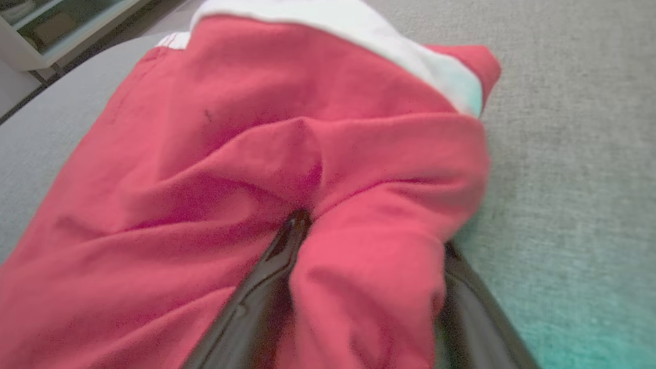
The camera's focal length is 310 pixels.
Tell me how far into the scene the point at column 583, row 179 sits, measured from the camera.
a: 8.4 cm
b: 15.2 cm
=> a
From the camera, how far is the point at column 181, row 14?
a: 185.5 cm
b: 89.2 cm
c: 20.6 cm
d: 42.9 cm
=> a
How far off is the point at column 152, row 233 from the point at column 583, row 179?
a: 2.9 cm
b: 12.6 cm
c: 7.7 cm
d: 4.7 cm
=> b
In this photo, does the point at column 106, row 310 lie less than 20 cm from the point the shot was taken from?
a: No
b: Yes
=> b
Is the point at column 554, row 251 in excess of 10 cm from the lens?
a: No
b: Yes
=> a
